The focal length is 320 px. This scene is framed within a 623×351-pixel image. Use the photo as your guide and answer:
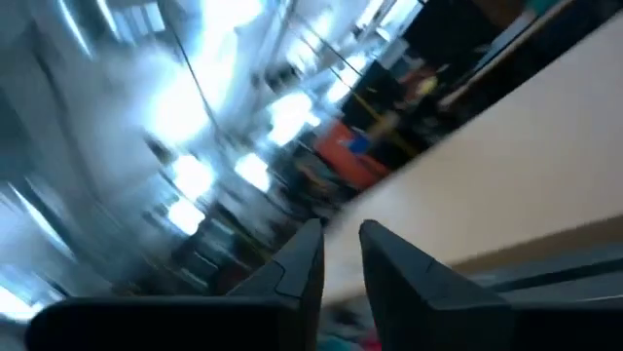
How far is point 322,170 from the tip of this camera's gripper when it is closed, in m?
4.08

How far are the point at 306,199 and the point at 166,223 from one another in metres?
1.96

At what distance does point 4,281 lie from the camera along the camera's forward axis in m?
3.40

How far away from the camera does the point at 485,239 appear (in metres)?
0.47

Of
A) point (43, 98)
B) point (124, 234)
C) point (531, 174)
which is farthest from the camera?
point (124, 234)

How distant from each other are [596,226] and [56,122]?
372.9 cm

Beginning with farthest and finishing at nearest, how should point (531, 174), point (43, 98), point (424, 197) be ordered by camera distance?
point (43, 98), point (424, 197), point (531, 174)

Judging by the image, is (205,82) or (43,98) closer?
(43,98)

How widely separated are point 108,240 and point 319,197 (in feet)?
9.07

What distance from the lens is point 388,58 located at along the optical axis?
11.242ft

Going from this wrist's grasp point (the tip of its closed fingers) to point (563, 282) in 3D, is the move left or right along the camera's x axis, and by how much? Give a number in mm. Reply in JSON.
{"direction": "right", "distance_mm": 267}

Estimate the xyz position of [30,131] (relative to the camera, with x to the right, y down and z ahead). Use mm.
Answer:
(-2516, -399, 2778)

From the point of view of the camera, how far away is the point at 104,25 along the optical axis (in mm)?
2662

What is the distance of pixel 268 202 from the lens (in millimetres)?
4474

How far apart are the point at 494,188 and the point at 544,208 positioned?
0.513ft

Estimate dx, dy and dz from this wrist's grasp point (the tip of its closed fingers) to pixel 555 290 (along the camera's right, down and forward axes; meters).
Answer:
(0.258, 0.108, 0.241)

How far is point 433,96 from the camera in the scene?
3274 millimetres

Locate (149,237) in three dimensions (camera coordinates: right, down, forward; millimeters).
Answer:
(-2265, 837, 4323)

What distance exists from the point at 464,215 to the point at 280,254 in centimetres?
57.9

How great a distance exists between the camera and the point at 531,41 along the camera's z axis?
253.6cm

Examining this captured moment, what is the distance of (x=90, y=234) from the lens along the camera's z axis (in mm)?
3812

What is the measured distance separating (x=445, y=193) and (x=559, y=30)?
254.8cm

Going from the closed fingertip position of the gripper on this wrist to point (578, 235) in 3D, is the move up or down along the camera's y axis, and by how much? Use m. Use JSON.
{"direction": "down", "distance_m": 0.047}

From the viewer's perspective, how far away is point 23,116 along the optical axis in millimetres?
2669

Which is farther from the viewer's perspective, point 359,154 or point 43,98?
point 359,154

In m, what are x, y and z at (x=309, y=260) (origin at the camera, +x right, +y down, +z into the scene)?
(-0.001, 0.020, 0.074)
